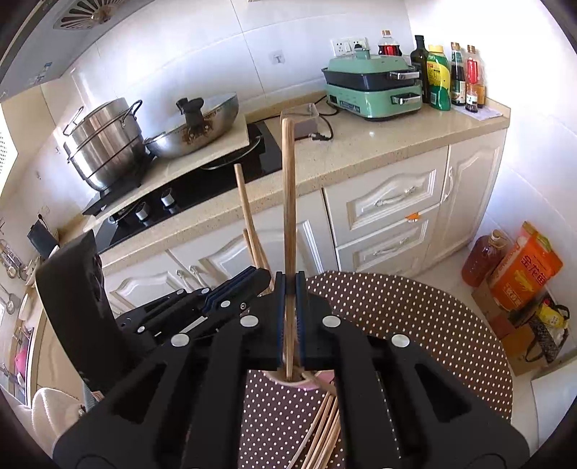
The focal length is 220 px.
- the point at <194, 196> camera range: 53.6 cm
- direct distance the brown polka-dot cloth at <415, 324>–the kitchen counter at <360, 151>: 38.5 cm
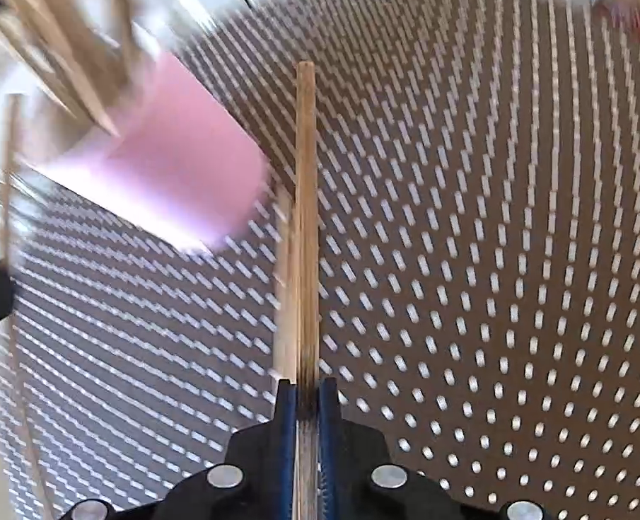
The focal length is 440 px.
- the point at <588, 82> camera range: 19.8 cm
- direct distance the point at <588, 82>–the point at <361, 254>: 16.5 cm
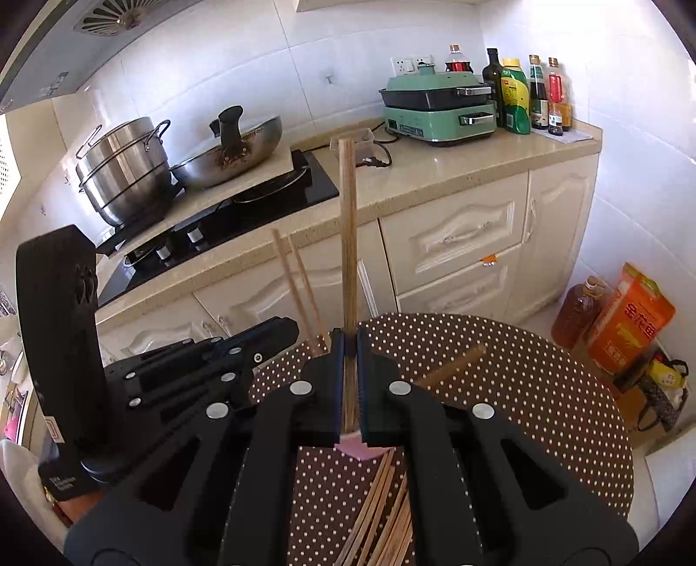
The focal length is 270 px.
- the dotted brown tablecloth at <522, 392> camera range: 24.0 cm
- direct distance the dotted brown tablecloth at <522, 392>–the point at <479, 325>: 11.3 cm
